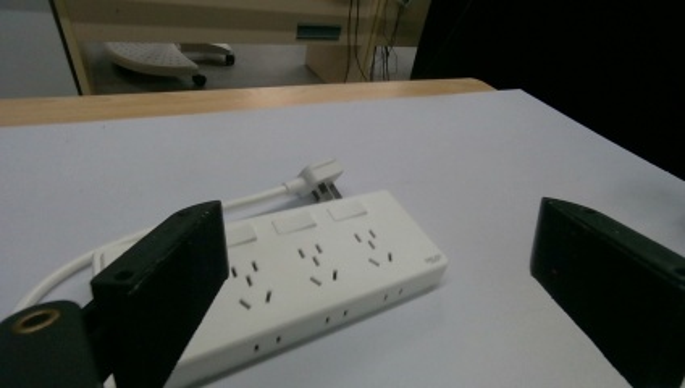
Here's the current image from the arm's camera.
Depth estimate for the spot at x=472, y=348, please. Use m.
~0.230 metres

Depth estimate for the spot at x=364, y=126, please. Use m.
~0.435 metres

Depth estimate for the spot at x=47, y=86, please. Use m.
~1.177 metres

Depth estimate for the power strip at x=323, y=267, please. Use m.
~0.226 metres

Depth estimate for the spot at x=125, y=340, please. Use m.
~0.060 metres

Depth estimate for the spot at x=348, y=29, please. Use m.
~1.614 metres

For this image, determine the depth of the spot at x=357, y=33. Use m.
~1.650 metres

